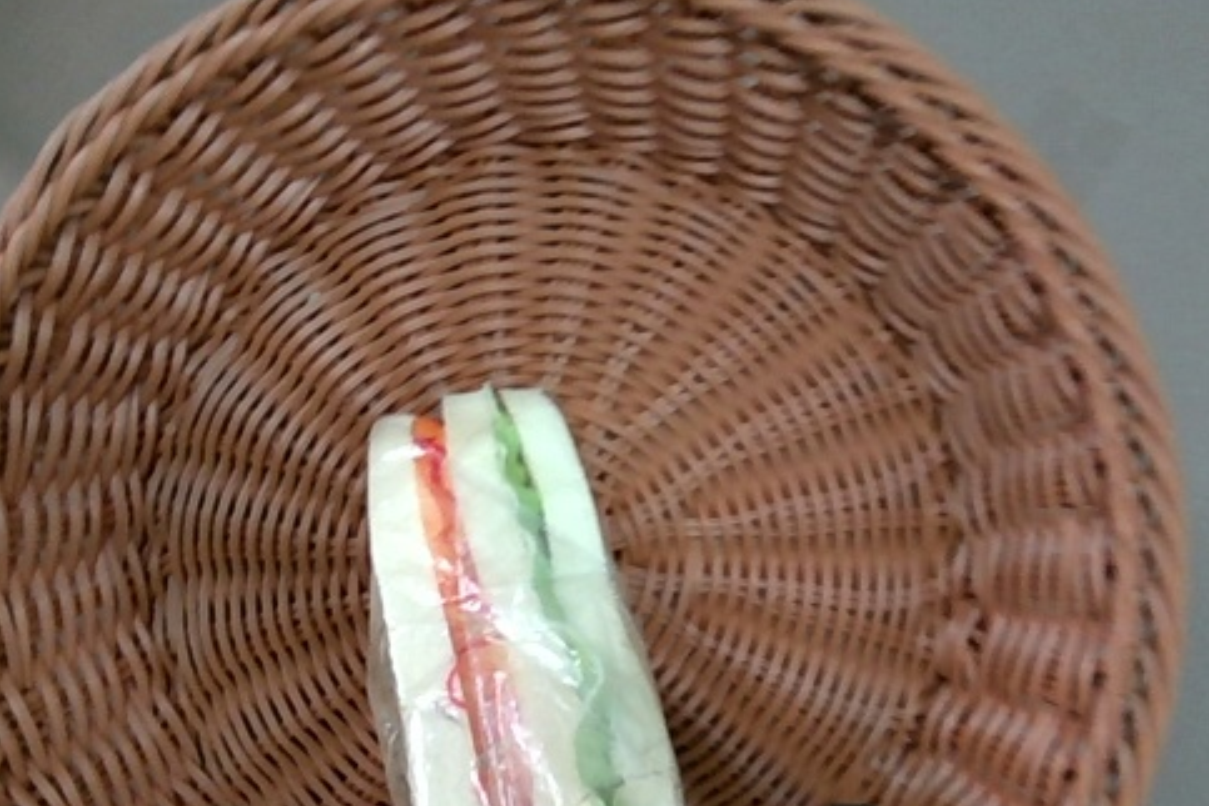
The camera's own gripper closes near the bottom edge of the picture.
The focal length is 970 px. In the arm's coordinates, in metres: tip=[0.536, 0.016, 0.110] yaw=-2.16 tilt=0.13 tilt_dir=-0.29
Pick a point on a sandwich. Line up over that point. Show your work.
Sandwich: at (524, 754)
Going straight down, the gripper lands at: (538, 762)
Offset right in the image ≈ -0.002 m
Offset up in the image ≈ 0.001 m
Image right, in the arm's axes = (cos(yaw), sin(yaw)) = (cos(-2.16), sin(-2.16)) = (-0.556, -0.831)
Image up, in the arm's axes = (-sin(yaw), cos(yaw)) = (0.831, -0.556)
Move = offset right · image right + offset up · image up = -0.002 · (-0.556, -0.831) + 0.001 · (0.831, -0.556) = (0.002, 0.001) m
Goal = tip + move = (0.536, 0.016) + (0.002, 0.001) = (0.538, 0.017) m
Distance to move = √(0.002² + 0.001²) = 0.002 m
Already lined up (within 0.02 m)? 0.002 < 0.02, so yes
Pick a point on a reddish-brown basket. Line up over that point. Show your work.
Reddish-brown basket: at (874, 276)
Going straight down, the gripper lands at: (538, 762)
Offset right in the image ≈ 0.081 m
Offset up in the image ≈ 0.097 m
Image right, in the arm's axes = (cos(yaw), sin(yaw)) = (cos(-2.16), sin(-2.16)) = (-0.556, -0.831)
Image up, in the arm's axes = (-sin(yaw), cos(yaw)) = (0.831, -0.556)
Move = offset right · image right + offset up · image up = 0.081 · (-0.556, -0.831) + 0.097 · (0.831, -0.556) = (0.036, -0.121) m
Goal = tip + move = (0.536, 0.016) + (0.036, -0.121) = (0.572, -0.105) m
Distance to move = √(0.036² + (-0.121)²) = 0.126 m
Already lined up (within 0.02 m)? 0.126 ≥ 0.02, so no
